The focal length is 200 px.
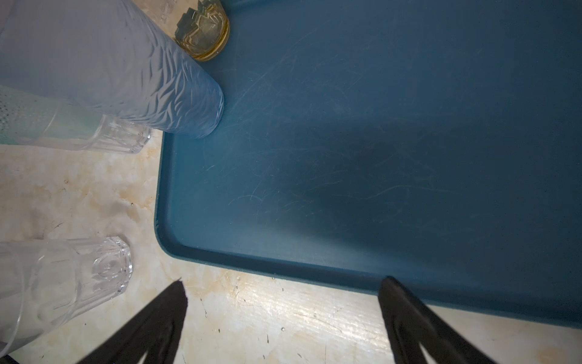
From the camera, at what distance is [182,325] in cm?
9.2

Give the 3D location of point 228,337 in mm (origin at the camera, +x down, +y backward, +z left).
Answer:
(144, -191, 50)

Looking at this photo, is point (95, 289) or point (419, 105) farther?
point (95, 289)

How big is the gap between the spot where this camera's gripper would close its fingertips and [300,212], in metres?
0.09

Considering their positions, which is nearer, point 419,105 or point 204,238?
point 419,105

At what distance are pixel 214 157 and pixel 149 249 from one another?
12.8 cm

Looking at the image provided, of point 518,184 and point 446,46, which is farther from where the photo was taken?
point 446,46

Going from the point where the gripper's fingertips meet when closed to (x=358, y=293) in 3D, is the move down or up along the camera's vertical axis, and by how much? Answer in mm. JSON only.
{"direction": "down", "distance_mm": 39}

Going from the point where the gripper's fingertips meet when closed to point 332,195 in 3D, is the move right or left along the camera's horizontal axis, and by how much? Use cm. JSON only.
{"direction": "right", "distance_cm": 4.3}

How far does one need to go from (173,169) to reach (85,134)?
0.08 metres

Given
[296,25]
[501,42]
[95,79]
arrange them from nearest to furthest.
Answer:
[95,79] < [501,42] < [296,25]

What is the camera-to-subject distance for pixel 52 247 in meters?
0.19

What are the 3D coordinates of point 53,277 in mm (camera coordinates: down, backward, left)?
(87, -180, 202)

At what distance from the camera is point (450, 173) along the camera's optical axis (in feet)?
0.48

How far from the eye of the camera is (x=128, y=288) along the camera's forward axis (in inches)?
9.31

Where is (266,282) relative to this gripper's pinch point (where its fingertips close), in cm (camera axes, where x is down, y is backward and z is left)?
(4.3, -9.1, 1.3)

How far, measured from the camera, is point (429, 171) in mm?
151

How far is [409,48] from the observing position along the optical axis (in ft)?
0.54

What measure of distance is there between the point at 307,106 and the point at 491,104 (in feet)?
0.43

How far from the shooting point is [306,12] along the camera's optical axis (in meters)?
0.20

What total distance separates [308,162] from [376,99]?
0.241 ft

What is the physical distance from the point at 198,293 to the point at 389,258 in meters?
0.18

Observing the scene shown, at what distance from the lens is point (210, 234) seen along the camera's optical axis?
0.20 m

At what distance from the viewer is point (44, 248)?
189 mm

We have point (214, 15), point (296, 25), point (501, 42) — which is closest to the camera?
point (501, 42)

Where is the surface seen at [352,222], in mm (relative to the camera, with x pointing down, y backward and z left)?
(37, -164, -56)

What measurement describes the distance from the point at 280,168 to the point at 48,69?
0.15 m
